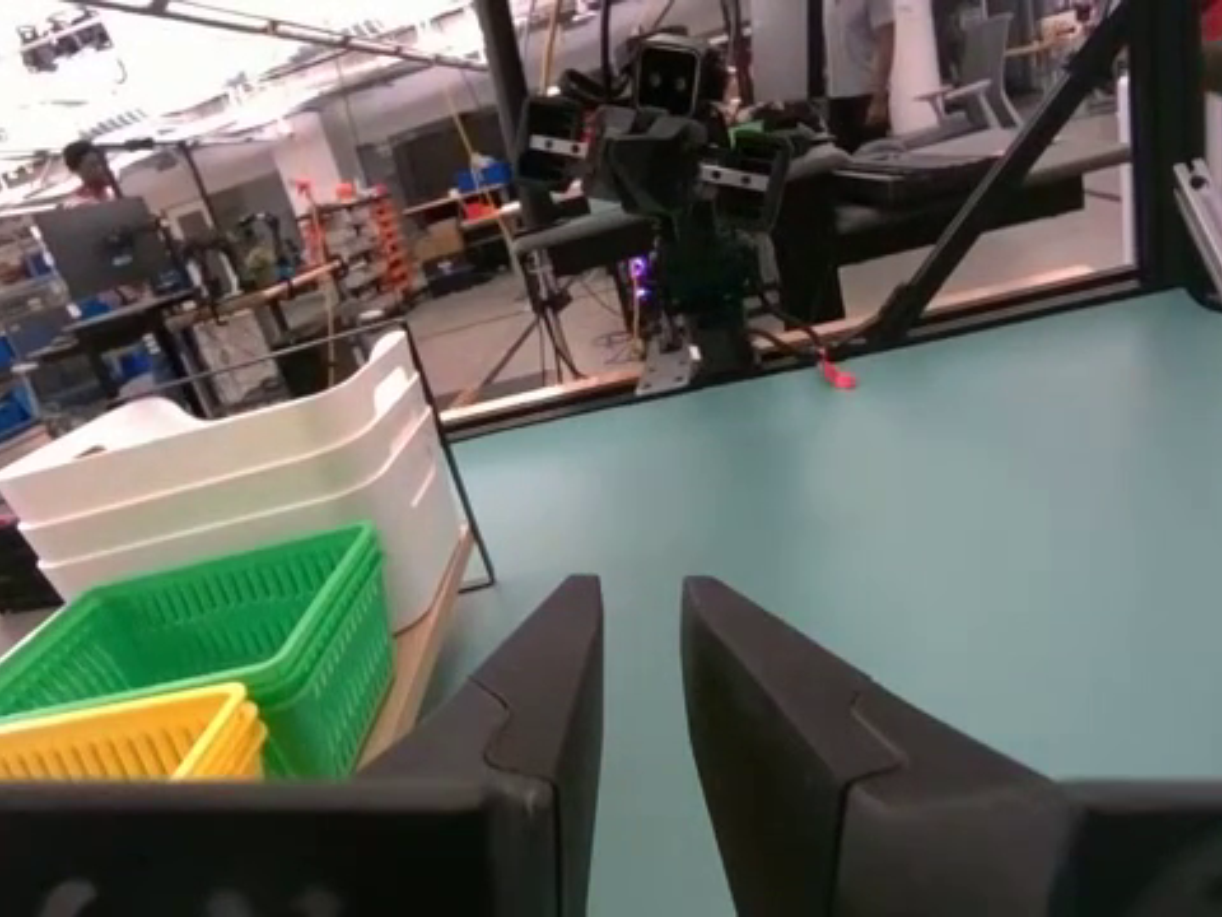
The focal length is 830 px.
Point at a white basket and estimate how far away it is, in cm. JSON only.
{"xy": [143, 449], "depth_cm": 38.1}
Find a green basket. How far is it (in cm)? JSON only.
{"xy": [268, 620], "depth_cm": 41.9}
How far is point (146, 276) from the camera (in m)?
4.18
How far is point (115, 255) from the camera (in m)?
4.11
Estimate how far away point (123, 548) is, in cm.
40.7
